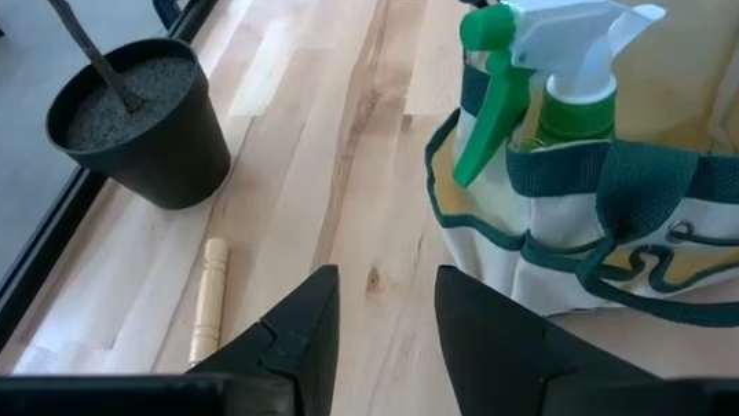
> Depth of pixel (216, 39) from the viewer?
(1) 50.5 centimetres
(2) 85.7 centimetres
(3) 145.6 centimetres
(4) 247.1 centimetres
1
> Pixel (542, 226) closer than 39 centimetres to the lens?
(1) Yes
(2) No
1
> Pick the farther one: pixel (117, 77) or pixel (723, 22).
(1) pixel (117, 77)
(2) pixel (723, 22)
1
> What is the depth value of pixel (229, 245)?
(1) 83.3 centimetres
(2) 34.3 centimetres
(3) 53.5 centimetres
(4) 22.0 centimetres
2
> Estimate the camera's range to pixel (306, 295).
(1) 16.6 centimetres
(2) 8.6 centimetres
2
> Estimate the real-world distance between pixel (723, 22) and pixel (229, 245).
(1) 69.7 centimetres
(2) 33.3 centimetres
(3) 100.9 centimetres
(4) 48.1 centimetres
2
